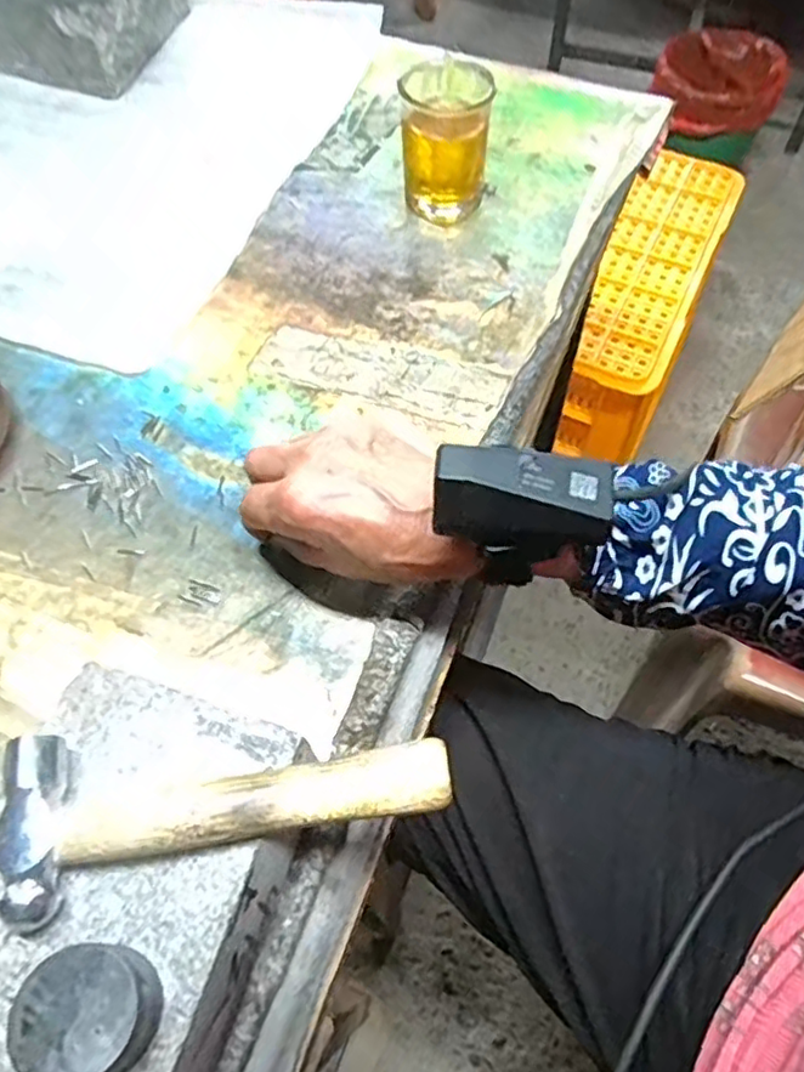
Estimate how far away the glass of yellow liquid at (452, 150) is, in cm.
48.4
